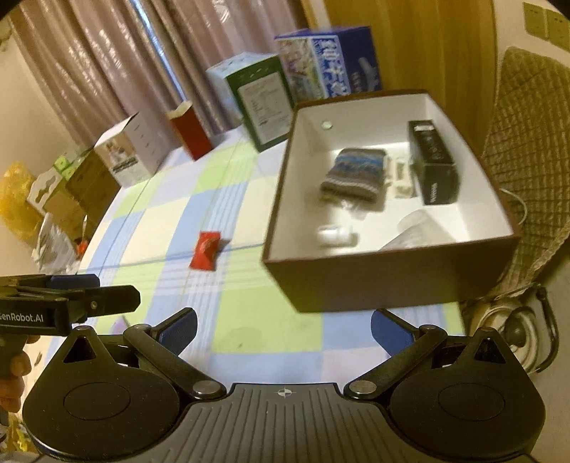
What is the distance between the camera and point (x=181, y=189)? Measure in centimeters. A rough figure will do.
~60 centimeters
For this image, determine the depth of point (x=449, y=149). Measure in centimeters. A rough figure will do.
~33 centimeters
Please identify which of point (x=349, y=204) and point (x=216, y=203) is nearest the camera.
point (x=349, y=204)
If you measured straight from point (x=486, y=140) to point (x=357, y=94) with a ruler, what would you get? Measure in centimeters. A rough figure will do.
~52 centimeters
How much extra distance from the camera does point (x=486, y=140) have compared with point (x=348, y=214)? Measure in centimeters. A rough figure will do.
~19 centimeters
How far is point (x=357, y=94) from where the picture was taken? Measure in centimeters. A rough figure will do.
~40 centimeters
